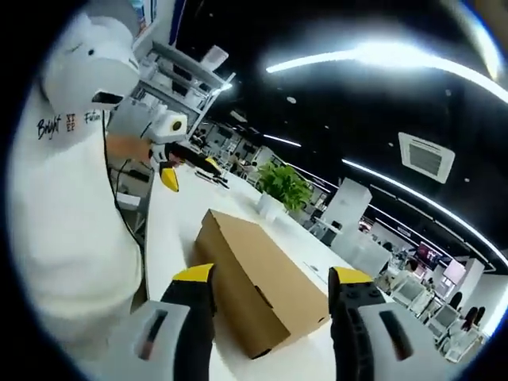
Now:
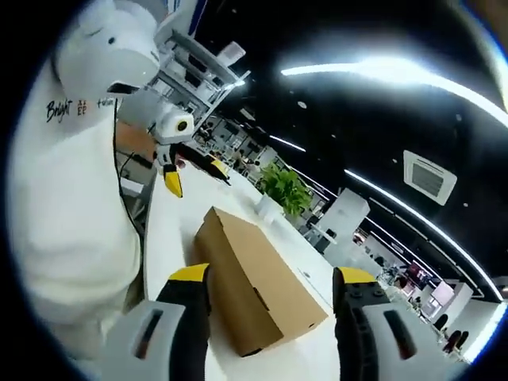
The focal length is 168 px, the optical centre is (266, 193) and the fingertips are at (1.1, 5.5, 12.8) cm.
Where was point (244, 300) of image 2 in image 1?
[246, 299]
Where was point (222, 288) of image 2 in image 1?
[224, 289]
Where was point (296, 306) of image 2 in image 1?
[303, 301]
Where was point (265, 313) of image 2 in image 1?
[269, 311]
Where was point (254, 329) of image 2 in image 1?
[260, 328]
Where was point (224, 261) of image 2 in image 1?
[224, 262]
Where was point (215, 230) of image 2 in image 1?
[213, 232]
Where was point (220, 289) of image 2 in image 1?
[222, 290]
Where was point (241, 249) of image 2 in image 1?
[241, 249]
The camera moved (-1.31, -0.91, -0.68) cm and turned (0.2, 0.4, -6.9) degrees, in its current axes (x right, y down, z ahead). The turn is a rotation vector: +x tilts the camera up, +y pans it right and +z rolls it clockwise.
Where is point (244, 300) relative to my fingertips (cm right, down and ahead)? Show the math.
Match in image 1: (246, 299)
Lens distortion: too large to triangulate
Depth ≈ 19.6 cm
Right of the camera ≈ -3.2 cm
Down from the camera ≈ 14.8 cm
From the fingertips = (right, down, depth) - fingertips = (-3.2, 14.8, 19.6) - (1.1, 5.5, 12.8) = (-4.3, 9.3, 6.8) cm
Is that point where the fingertips would close? no
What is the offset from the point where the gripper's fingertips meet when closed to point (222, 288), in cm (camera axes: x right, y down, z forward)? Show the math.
Match in image 1: (224, 289)
Lens distortion: too large to triangulate
Depth ≈ 23.4 cm
Right of the camera ≈ -7.2 cm
Down from the camera ≈ 15.5 cm
From the fingertips = (right, down, depth) - fingertips = (-7.2, 15.5, 23.4) - (1.1, 5.5, 12.8) = (-8.3, 10.0, 10.6) cm
Is that point where the fingertips would close? no
